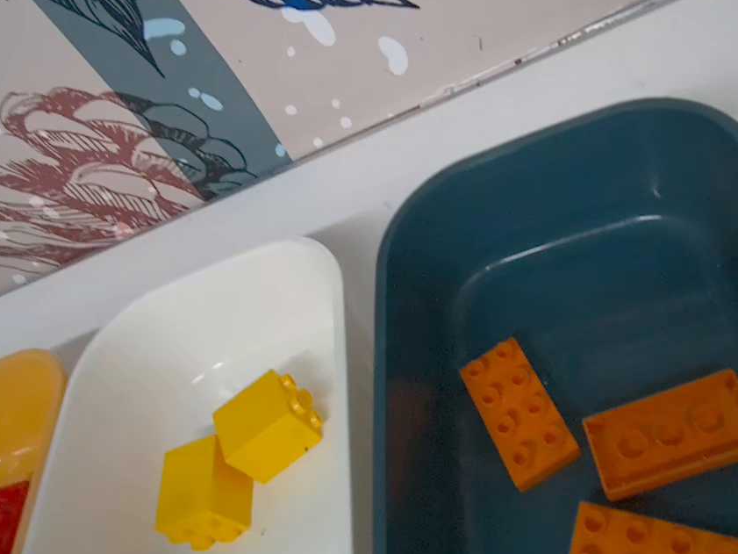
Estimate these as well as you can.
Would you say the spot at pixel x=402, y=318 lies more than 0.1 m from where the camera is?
Yes
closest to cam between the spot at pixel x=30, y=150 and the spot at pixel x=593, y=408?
The spot at pixel x=593, y=408
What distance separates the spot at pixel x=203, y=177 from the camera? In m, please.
0.529 m
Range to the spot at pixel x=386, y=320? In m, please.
0.253 m
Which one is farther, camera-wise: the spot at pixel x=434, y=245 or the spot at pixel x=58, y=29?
The spot at pixel x=58, y=29
